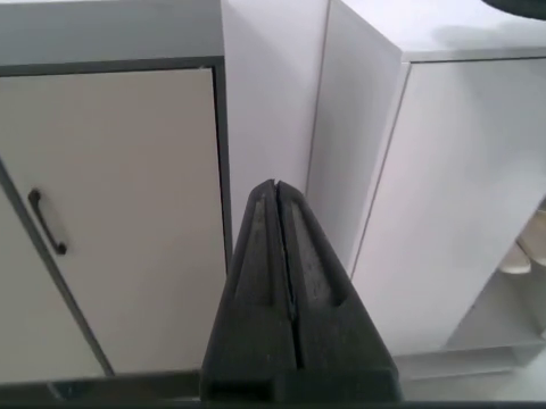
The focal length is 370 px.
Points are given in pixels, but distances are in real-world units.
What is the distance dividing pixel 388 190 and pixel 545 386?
0.762 metres

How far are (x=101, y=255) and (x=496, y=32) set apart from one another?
0.484m

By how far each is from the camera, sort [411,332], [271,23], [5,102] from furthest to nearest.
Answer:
[411,332], [271,23], [5,102]

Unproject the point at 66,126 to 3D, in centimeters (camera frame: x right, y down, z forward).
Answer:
(-19.2, -7.2, 33.7)

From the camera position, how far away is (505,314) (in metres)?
0.832

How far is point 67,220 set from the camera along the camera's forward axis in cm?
40.9

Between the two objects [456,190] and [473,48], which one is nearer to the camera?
[473,48]

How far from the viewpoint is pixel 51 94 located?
0.317 m

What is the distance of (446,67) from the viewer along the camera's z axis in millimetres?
344

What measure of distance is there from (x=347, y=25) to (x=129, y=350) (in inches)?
22.96

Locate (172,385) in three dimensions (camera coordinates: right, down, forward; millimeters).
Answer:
(-214, 383, 774)

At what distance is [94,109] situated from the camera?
329mm

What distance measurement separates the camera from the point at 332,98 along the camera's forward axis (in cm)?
55.6

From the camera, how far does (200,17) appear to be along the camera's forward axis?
0.397 metres

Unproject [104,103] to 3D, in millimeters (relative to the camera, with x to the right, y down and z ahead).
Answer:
(-151, -89, 326)

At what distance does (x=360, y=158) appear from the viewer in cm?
46.0

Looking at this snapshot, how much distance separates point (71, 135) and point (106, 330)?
34.2cm

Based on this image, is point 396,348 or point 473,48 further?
point 396,348

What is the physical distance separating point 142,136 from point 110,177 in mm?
63

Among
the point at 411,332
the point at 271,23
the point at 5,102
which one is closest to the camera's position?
the point at 5,102

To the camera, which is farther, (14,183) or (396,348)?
(396,348)

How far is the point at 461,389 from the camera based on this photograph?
850 millimetres

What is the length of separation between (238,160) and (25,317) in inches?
16.71
